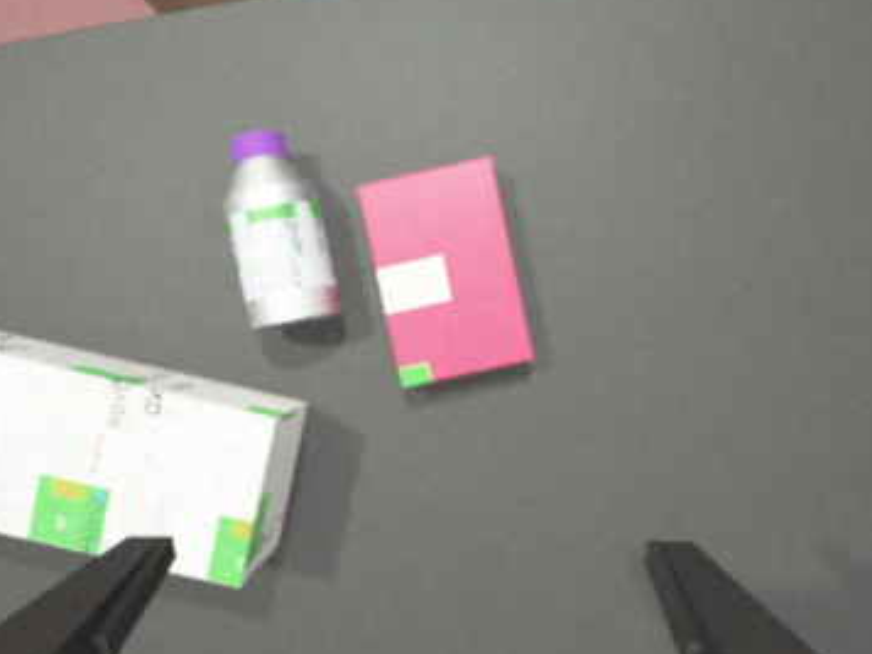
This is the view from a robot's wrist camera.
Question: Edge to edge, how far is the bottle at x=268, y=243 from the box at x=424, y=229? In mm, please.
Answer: Approx. 24 mm

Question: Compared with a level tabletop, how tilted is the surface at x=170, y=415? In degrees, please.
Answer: Approx. 0°

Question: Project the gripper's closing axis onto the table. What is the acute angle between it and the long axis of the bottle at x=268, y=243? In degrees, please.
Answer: Approx. 78°

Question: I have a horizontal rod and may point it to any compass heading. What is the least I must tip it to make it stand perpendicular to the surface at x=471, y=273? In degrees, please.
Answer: Approx. 90°

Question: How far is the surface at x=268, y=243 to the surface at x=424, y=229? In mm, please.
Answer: Approx. 85 mm

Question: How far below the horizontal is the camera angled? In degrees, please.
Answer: Approx. 87°

